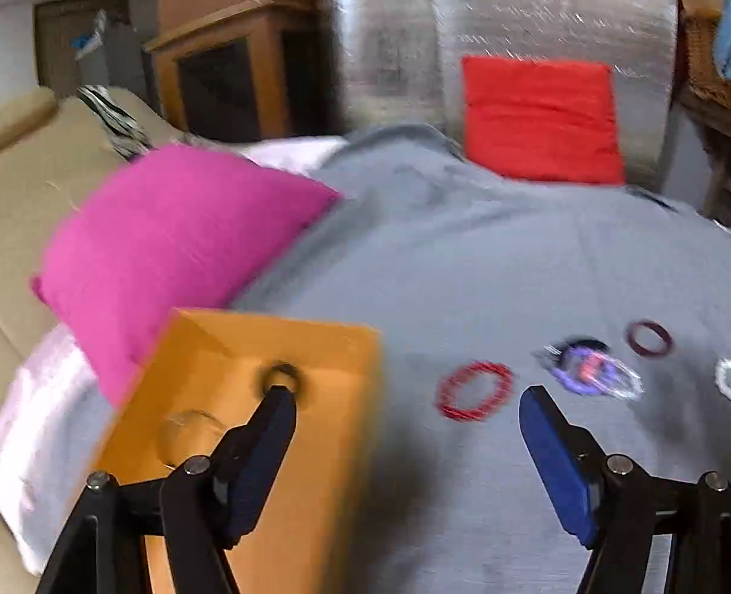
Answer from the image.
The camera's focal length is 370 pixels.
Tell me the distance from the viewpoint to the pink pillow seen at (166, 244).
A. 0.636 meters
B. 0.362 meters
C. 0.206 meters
B.
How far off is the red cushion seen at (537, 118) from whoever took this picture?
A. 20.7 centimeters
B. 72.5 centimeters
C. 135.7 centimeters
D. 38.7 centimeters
B.
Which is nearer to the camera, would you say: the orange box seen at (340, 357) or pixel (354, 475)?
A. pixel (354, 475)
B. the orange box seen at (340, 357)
A.
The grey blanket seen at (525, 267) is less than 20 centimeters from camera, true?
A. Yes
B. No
B.
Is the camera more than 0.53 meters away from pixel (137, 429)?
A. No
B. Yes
A.
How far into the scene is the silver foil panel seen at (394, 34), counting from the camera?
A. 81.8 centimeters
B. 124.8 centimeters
A.
